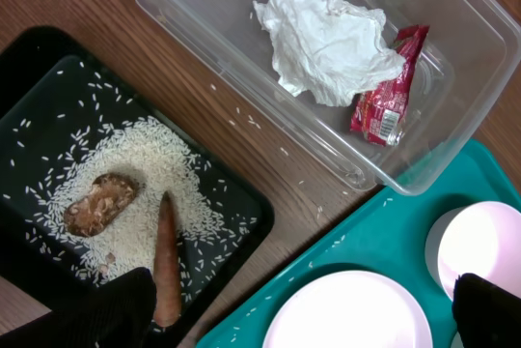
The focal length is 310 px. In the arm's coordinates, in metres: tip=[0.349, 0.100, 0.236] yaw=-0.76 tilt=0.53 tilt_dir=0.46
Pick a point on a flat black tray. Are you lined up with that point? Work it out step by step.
Flat black tray: at (36, 78)
Spot straight below the gripper: (259, 214)
Error right in the image ≈ -0.211 m
Error up in the image ≈ 0.128 m
Image right, in the arm's axes = (cos(yaw), sin(yaw)) = (cos(-0.76), sin(-0.76)) = (0.725, -0.689)
Image up, in the arm's axes = (-sin(yaw), cos(yaw)) = (0.689, 0.725)
Move = error right * image right + error up * image up = -0.211 * (0.725, -0.689) + 0.128 * (0.689, 0.725) = (-0.065, 0.238) m
Target = tip + move = (0.349, 0.100) + (-0.065, 0.238) = (0.284, 0.338) m
Length of the move = sqrt((-0.065)^2 + 0.238^2) = 0.247 m
Lined up (within 0.02 m)? 0.247 >= 0.02, so no
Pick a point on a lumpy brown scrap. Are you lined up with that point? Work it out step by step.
Lumpy brown scrap: at (100, 202)
Spot straight below the gripper: (259, 214)
Error right in the image ≈ -0.143 m
Error up in the image ≈ 0.013 m
Image right, in the arm's axes = (cos(yaw), sin(yaw)) = (cos(-0.76), sin(-0.76)) = (0.725, -0.689)
Image up, in the arm's axes = (-sin(yaw), cos(yaw)) = (0.689, 0.725)
Move = error right * image right + error up * image up = -0.143 * (0.725, -0.689) + 0.013 * (0.689, 0.725) = (-0.095, 0.108) m
Target = tip + move = (0.349, 0.100) + (-0.095, 0.108) = (0.254, 0.208) m
Length of the move = sqrt((-0.095)^2 + 0.108^2) = 0.144 m
Lined up (within 0.02 m)? 0.144 >= 0.02, so no
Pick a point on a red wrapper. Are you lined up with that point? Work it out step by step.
Red wrapper: at (388, 92)
Spot straight below the gripper: (259, 214)
Error right in the image ≈ 0.130 m
Error up in the image ≈ 0.130 m
Image right, in the arm's axes = (cos(yaw), sin(yaw)) = (cos(-0.76), sin(-0.76)) = (0.725, -0.689)
Image up, in the arm's axes = (-sin(yaw), cos(yaw)) = (0.689, 0.725)
Move = error right * image right + error up * image up = 0.130 * (0.725, -0.689) + 0.130 * (0.689, 0.725) = (0.184, 0.005) m
Target = tip + move = (0.349, 0.100) + (0.184, 0.005) = (0.533, 0.105) m
Length of the move = sqrt(0.184^2 + 0.005^2) = 0.184 m
Lined up (within 0.02 m)? 0.184 >= 0.02, so no
